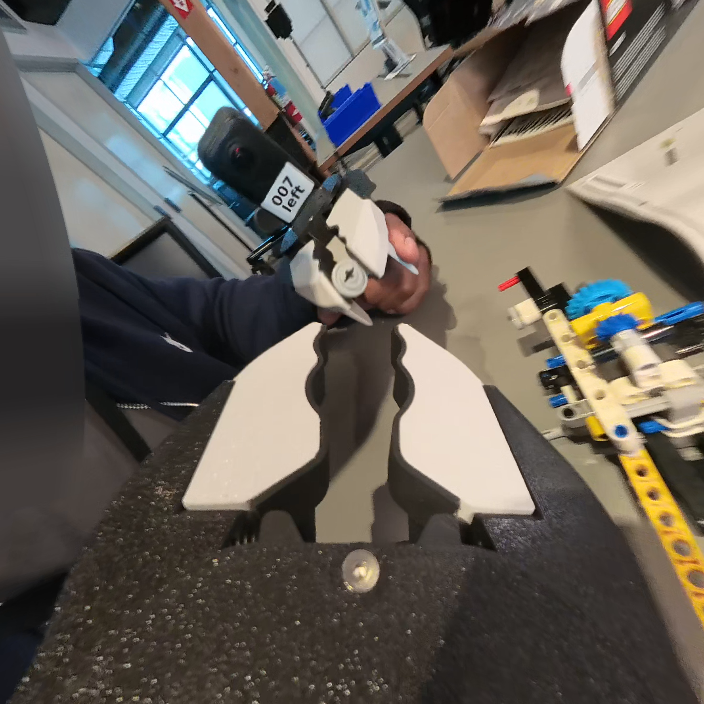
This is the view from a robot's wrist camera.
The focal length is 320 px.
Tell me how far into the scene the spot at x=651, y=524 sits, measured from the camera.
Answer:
12.2 cm
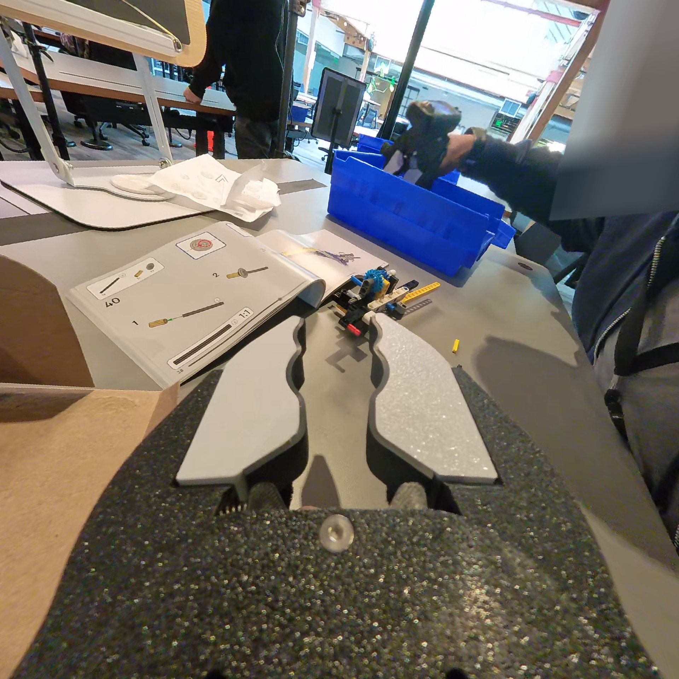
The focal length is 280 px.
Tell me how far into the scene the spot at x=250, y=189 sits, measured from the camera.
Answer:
45.9 cm
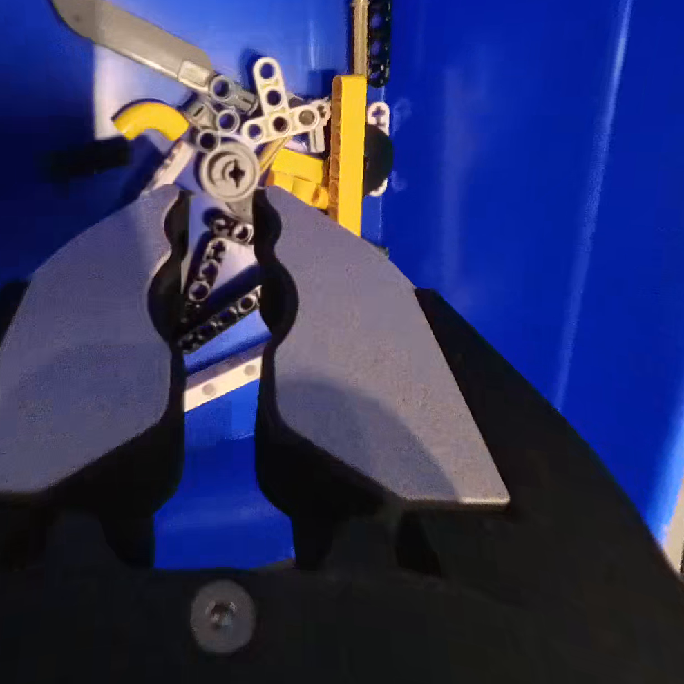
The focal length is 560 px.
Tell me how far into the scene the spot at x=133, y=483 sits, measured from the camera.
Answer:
7.1 cm
